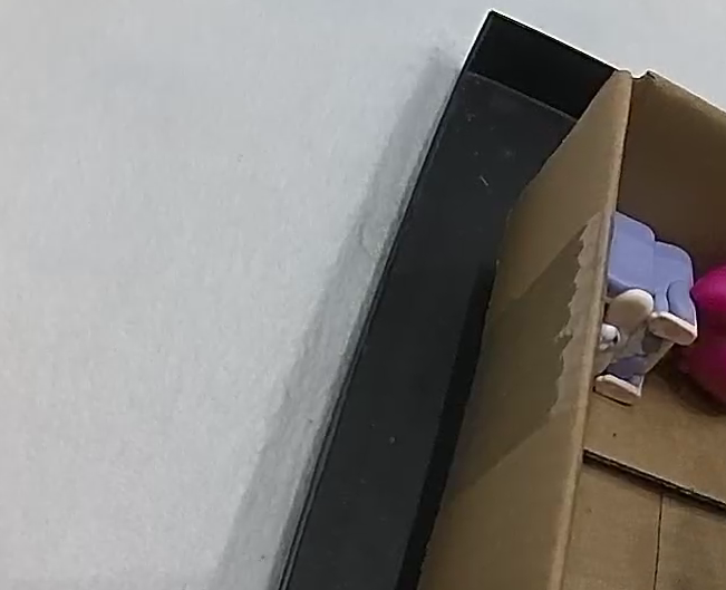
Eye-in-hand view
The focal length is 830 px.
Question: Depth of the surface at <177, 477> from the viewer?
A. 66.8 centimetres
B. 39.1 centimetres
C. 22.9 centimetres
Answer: C. 22.9 centimetres

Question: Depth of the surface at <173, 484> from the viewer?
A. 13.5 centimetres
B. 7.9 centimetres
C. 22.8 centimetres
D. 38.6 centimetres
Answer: C. 22.8 centimetres

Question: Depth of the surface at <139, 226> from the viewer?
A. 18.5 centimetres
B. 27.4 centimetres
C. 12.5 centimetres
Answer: B. 27.4 centimetres

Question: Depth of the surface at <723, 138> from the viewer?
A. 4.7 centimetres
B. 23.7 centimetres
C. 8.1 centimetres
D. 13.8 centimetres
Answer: B. 23.7 centimetres

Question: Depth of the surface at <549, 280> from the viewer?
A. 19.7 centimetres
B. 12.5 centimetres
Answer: A. 19.7 centimetres

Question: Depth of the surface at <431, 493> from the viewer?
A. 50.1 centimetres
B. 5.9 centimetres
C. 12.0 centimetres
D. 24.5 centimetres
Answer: D. 24.5 centimetres

